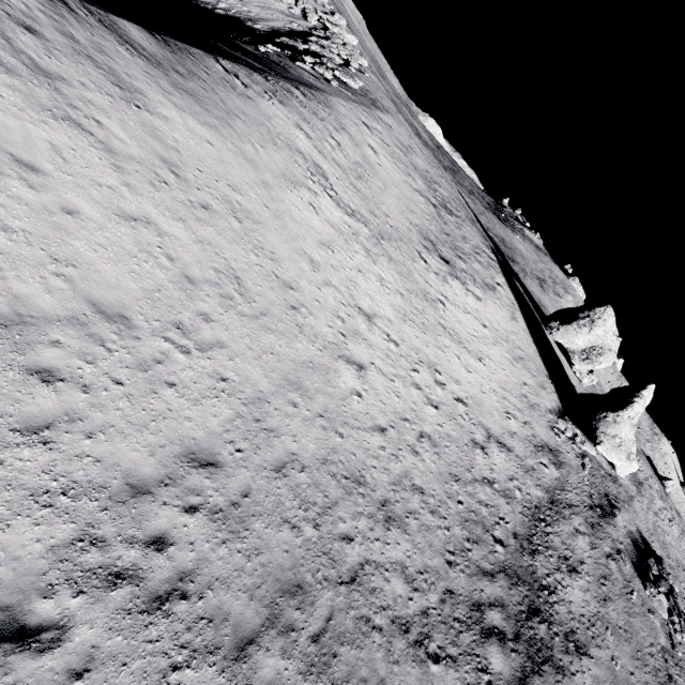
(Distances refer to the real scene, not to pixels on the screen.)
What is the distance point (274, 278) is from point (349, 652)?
466 inches

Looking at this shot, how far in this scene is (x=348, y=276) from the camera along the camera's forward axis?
55.4 ft

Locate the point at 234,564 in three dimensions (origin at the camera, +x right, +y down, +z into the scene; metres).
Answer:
(-2.54, 5.25, 8.10)

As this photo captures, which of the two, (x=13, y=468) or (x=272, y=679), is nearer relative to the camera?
(x=13, y=468)

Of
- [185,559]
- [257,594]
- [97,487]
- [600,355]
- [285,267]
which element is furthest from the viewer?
[600,355]

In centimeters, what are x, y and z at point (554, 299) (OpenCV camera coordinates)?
(4358, -889, 7025)

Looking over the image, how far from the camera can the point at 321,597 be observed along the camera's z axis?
30.9ft

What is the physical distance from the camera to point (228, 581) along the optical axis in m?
7.84

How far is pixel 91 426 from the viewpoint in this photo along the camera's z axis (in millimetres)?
7078

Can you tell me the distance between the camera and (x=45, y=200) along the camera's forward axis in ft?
26.1

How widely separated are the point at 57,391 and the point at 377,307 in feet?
44.6

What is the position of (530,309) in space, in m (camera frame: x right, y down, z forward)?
(21.03, -3.65, 38.34)

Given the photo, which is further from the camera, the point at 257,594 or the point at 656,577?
the point at 656,577

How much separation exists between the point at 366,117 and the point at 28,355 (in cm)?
2886

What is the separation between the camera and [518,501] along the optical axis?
743 inches

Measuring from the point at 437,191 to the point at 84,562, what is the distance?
36.1m

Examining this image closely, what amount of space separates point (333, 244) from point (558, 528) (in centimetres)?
2056

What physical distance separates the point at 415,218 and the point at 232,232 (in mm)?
17422

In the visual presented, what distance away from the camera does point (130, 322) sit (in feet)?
27.8

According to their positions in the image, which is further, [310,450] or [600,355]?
[600,355]

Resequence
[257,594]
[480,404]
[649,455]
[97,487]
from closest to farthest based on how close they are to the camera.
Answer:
[97,487] → [257,594] → [480,404] → [649,455]

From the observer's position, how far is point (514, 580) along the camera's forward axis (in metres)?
15.6

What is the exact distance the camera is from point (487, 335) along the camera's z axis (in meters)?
26.2
